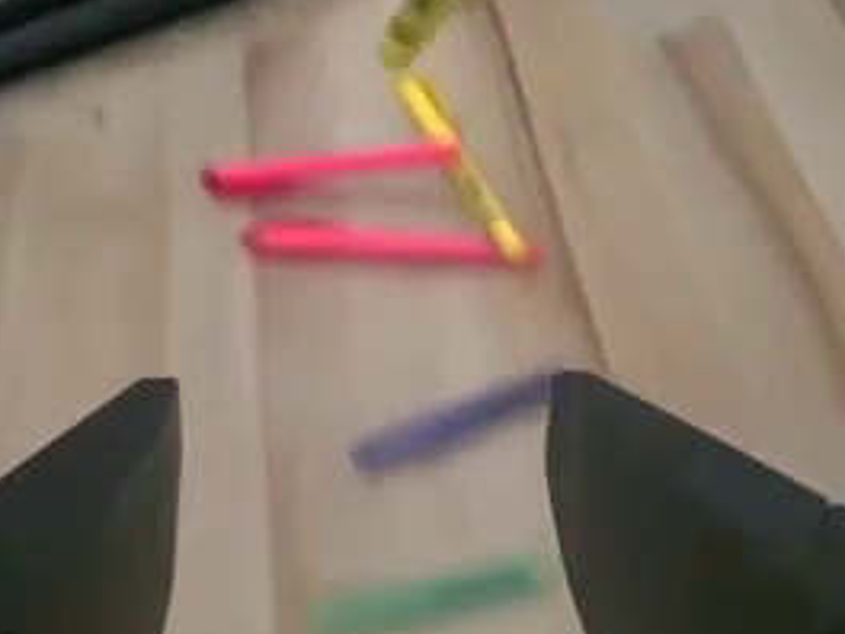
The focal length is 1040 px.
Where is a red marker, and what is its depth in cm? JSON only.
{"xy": [235, 180], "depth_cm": 50.9}
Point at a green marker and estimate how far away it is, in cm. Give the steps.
Position in the image: (398, 606)
Edges: (316, 623), (545, 577)
Span in pixels = √((545 - 316)² + (623 - 577)²) = 234 px
True span ≈ 8.3 cm
Distance from the camera = focal length × true span / span in pixels = 1040 × 8.3 / 234 = 36.9 cm
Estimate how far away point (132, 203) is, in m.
0.545
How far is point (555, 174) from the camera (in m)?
0.452
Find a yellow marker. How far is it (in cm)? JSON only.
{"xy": [420, 100], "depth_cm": 49.4}
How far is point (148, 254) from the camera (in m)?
0.518
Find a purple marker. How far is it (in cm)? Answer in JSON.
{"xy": [456, 424], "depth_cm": 39.5}
